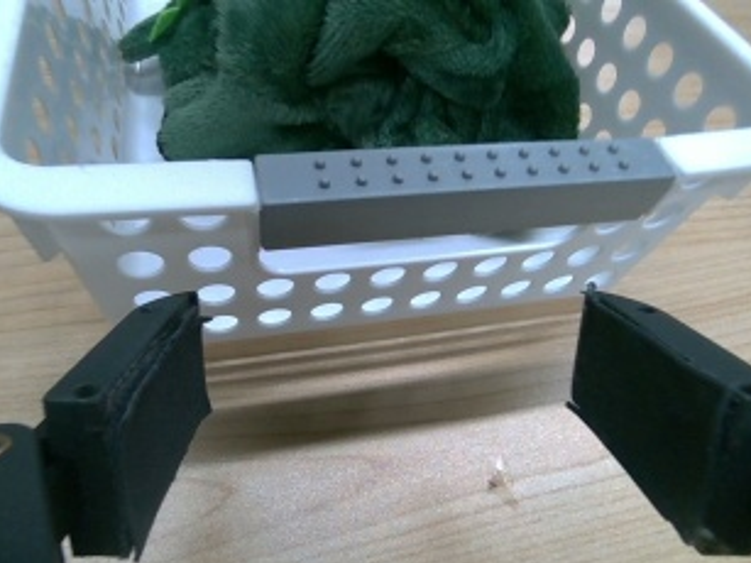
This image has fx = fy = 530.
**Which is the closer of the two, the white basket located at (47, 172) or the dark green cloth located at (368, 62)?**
white basket

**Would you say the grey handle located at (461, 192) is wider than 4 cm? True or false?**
False.

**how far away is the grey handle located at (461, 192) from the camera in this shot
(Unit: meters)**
0.093

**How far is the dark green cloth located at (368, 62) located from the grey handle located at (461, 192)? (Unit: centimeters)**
8.3

